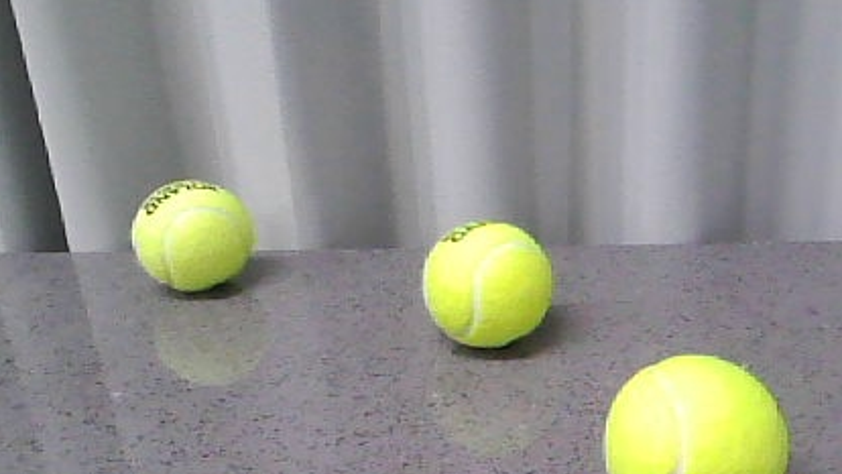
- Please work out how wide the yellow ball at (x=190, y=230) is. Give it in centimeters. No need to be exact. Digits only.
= 7
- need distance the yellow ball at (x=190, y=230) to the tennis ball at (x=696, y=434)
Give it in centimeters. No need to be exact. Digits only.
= 36
